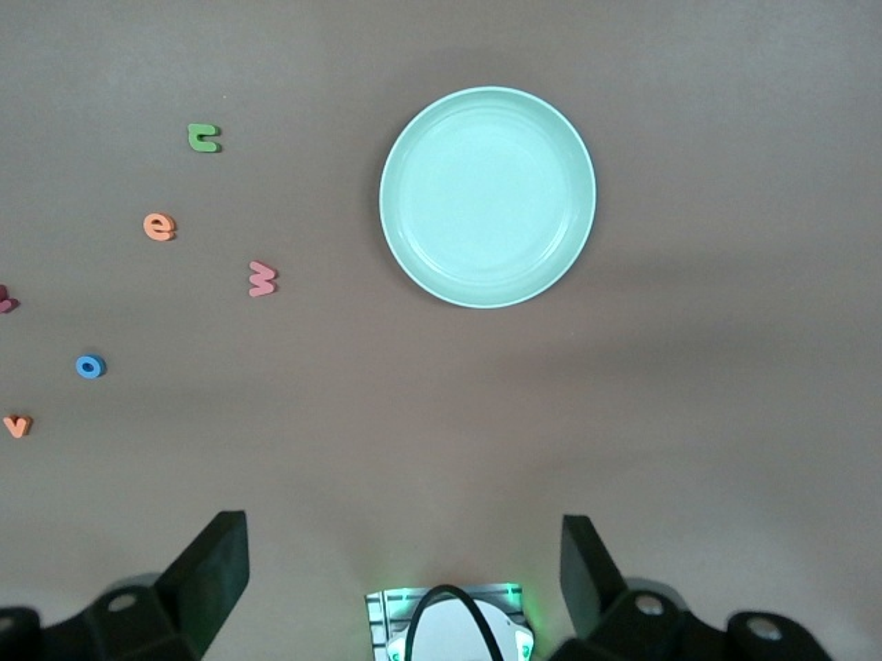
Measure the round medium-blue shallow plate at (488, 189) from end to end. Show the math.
Physical size ≈ 19.8 cm
Opposite edges: (487, 87), (487, 307)
Apparent size = 307 − 87 = 220 px
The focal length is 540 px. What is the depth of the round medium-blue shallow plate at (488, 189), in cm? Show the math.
Depth = focal length × physical size ÷ apparent size = 540 × 19.8 ÷ 220 = 48.6 cm
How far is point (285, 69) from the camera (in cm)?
46.7
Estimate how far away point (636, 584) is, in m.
0.66
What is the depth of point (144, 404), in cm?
57.1
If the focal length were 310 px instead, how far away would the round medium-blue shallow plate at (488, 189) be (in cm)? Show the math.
Depth = focal length × physical size ÷ apparent size = 310 × 19.8 ÷ 220 = 27.9 cm
